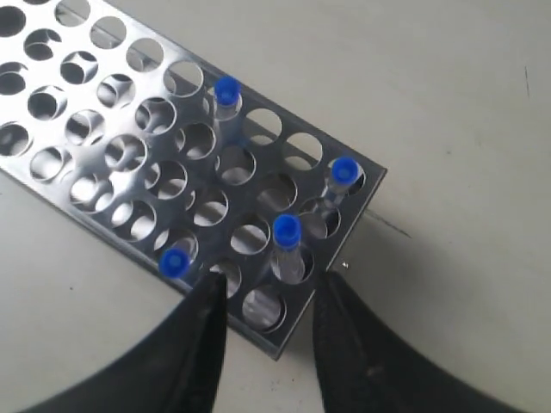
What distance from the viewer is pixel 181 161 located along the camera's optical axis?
0.731 feet

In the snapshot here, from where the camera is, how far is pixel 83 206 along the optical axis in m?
0.215

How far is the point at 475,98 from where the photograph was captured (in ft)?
1.116

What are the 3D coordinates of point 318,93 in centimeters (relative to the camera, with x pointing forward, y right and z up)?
(33.7, 3.5, 7.6)

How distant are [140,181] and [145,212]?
0.016 meters

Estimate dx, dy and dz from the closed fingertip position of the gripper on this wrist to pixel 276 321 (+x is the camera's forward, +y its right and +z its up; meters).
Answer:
(0.080, 0.002, -0.031)

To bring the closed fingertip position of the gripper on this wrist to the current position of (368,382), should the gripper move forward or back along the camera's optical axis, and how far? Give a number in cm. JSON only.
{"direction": "back", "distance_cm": 5.2}

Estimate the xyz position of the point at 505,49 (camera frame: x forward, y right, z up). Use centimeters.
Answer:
(35.4, 19.1, 11.5)

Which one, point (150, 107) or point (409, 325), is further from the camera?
point (409, 325)

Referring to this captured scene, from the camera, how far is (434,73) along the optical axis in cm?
34.5

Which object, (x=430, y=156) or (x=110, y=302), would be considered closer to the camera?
(x=110, y=302)

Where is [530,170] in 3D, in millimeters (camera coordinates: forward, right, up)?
(324, 193, 13)

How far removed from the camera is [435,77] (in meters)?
0.344

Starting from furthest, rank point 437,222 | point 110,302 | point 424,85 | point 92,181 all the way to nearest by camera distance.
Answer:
point 424,85 > point 437,222 > point 110,302 > point 92,181

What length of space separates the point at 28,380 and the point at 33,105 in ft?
0.562

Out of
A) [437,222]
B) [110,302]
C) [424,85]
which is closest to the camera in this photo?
[110,302]

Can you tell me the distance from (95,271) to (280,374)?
14.1 centimetres

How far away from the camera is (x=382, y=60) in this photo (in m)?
0.348

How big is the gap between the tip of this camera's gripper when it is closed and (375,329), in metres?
0.040

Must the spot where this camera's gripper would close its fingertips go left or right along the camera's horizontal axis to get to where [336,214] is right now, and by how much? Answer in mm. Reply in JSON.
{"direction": "right", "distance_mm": 32}

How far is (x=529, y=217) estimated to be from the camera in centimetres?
31.3

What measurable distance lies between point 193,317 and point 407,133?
0.278 metres

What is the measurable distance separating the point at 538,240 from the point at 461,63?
15.0 cm

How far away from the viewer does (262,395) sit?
0.271m

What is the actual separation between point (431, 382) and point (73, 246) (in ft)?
0.914

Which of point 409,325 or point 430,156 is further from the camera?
point 430,156

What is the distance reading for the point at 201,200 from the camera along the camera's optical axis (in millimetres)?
218
